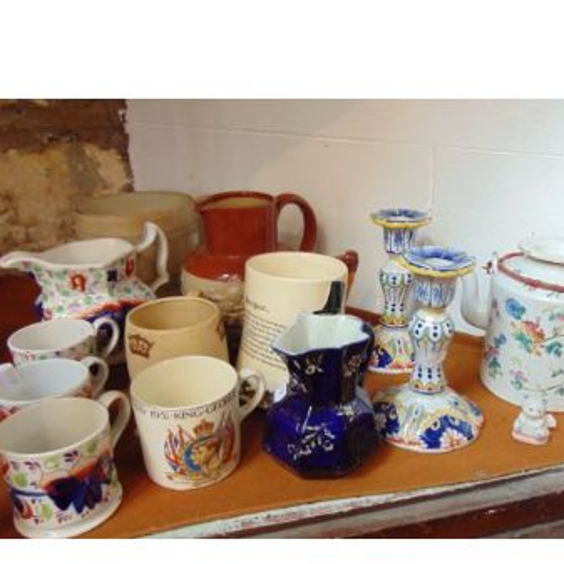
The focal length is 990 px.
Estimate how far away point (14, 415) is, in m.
0.790
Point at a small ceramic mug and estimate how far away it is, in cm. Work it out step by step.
Location: (62, 464)
Edge pixels: (37, 536), (84, 399)
Span in the image = √((84 - 37)² + (536 - 399)²) = 145 px
Physical span ≈ 11.2 cm
Depth = focal length × physical span / span in the image = 990 × 11.2 / 145 = 76.5 cm
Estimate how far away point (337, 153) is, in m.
1.086
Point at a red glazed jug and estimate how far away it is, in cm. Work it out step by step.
Location: (243, 231)
Edge pixels: (186, 260), (307, 203)
Span in the image = √((307 - 186)² + (260 - 203)²) = 134 px
Physical span ≈ 13.2 cm
Depth = focal length × physical span / span in the image = 990 × 13.2 / 134 = 97.5 cm
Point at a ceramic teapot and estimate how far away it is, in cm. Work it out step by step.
Location: (548, 322)
Edge pixels: (548, 409), (558, 238)
Span in the image = √((558 - 548)² + (409 - 238)²) = 171 px
Physical span ≈ 15.4 cm
Depth = focal length × physical span / span in the image = 990 × 15.4 / 171 = 89.2 cm
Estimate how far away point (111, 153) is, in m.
1.250
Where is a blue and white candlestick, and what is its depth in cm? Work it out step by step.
Location: (427, 384)
Edge pixels: (424, 452), (437, 246)
Span in the image = √((437 - 424)² + (452 - 246)²) = 206 px
Physical span ≈ 18.0 cm
Depth = focal length × physical span / span in the image = 990 × 18.0 / 206 = 86.5 cm
